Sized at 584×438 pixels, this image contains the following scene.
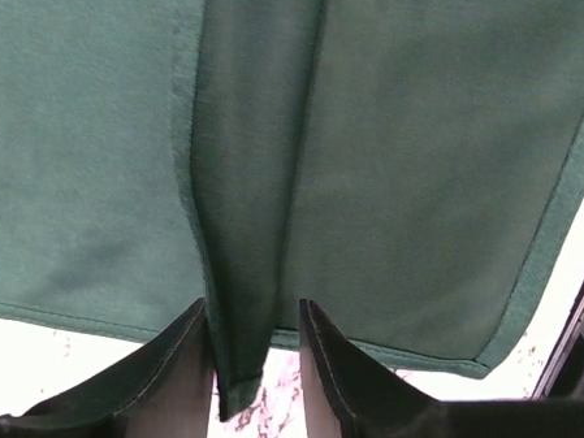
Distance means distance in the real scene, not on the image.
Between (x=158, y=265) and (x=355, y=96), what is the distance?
0.273 ft

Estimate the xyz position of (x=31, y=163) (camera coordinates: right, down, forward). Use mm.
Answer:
(-81, -17, 157)

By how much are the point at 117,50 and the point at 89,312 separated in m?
0.090

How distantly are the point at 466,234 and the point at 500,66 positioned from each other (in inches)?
1.96

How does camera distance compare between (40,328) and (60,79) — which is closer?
(60,79)

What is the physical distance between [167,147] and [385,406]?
4.20 inches

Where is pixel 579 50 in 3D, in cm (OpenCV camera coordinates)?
(7.6, -4.5, 13.9)

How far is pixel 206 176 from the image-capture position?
0.149 m

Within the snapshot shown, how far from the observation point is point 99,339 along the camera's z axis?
181mm

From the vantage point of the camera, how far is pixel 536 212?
0.156m

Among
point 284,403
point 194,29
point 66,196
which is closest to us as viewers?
point 194,29

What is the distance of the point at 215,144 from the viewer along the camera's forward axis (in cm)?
14.5

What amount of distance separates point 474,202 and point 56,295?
143 mm

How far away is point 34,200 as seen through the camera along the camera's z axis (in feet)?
0.530

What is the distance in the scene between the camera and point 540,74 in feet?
0.464

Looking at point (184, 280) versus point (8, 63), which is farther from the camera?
point (184, 280)

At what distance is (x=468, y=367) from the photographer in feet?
0.578

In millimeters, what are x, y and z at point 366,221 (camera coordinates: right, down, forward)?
(23, 1, 160)

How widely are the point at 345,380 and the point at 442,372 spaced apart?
107 millimetres

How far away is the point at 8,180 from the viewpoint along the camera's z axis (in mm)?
159

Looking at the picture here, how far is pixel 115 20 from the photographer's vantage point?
140 mm

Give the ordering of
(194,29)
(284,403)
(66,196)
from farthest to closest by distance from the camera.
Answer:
(284,403), (66,196), (194,29)
